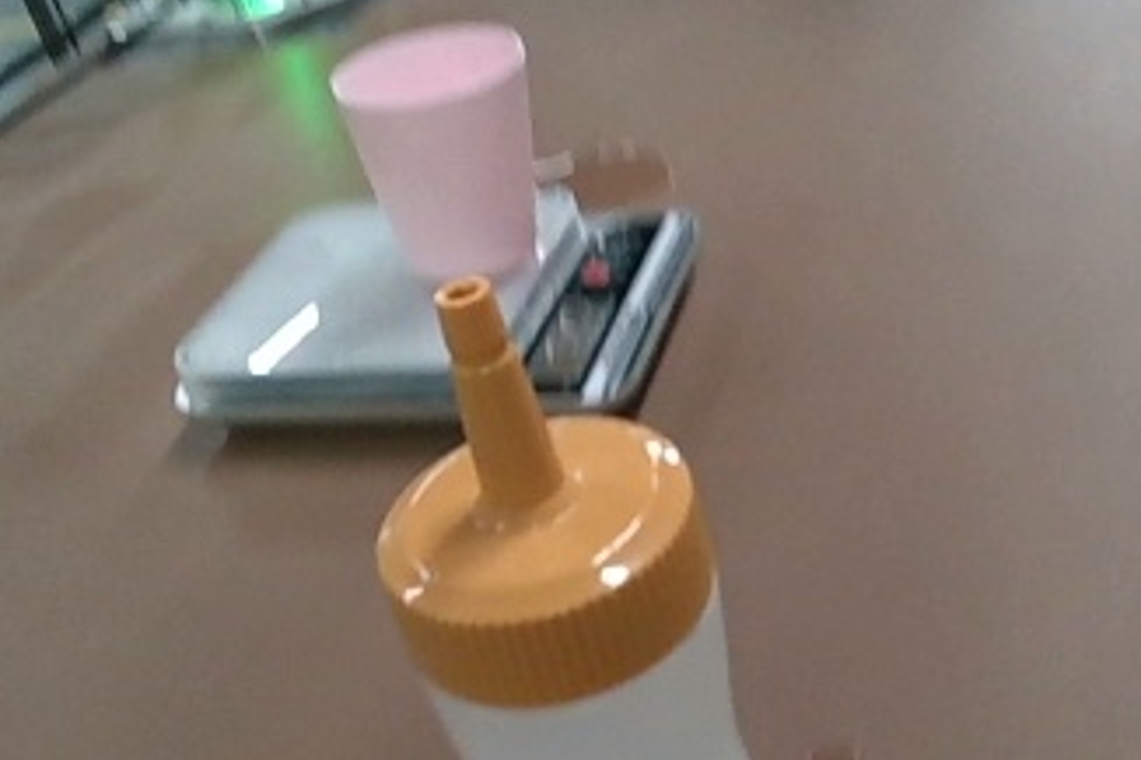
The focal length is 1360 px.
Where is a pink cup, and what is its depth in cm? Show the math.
Position in the image: (432, 99)
Edge pixels: (361, 160), (531, 145)
Size in pixels = sqrt((531 - 361)^2 + (160 - 145)^2) = 171 px
Actual size: about 6.6 cm
Distance = focal length * actual size / size in pixels = 1360 * 6.6 / 171 = 52.5 cm
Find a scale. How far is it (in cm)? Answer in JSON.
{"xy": [323, 334], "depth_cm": 54.8}
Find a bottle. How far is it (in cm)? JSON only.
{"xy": [551, 569], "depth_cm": 20.5}
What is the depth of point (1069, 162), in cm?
61.5
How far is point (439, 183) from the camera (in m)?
0.520
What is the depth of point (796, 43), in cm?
79.7
